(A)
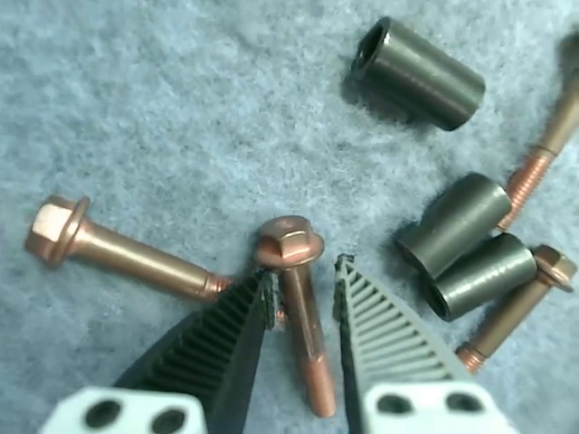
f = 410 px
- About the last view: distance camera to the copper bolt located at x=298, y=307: 12.2 centimetres
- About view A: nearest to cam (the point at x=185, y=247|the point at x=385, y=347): the point at x=385, y=347
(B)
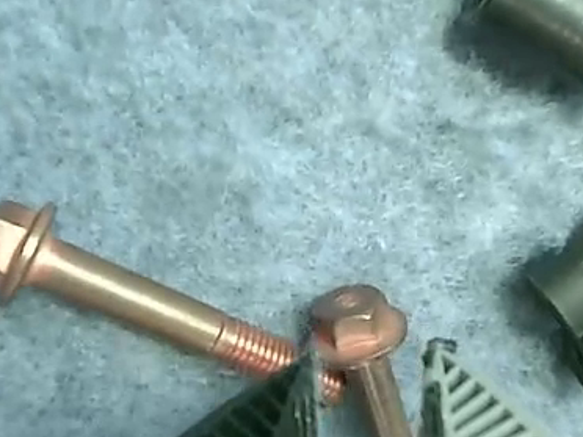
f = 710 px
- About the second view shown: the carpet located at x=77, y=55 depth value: 13.0 centimetres
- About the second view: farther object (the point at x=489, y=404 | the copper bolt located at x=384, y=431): the copper bolt located at x=384, y=431
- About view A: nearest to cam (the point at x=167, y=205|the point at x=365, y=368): the point at x=365, y=368
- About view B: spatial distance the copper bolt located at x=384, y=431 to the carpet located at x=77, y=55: 9.4 centimetres
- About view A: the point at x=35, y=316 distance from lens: 11.4 centimetres
